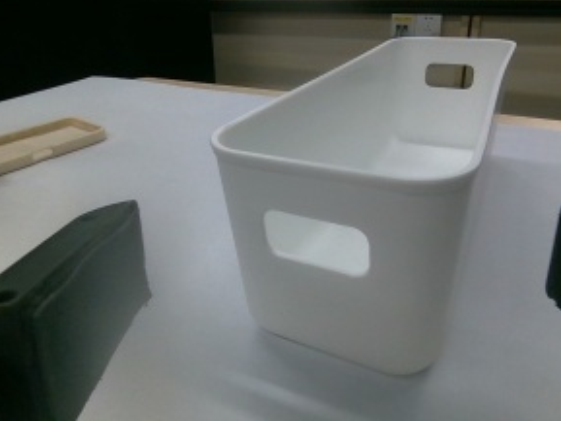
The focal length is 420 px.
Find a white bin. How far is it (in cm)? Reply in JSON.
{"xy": [317, 206], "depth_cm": 14.2}
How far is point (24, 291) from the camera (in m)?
0.057
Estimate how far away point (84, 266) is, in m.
0.067
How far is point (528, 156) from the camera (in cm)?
36.3
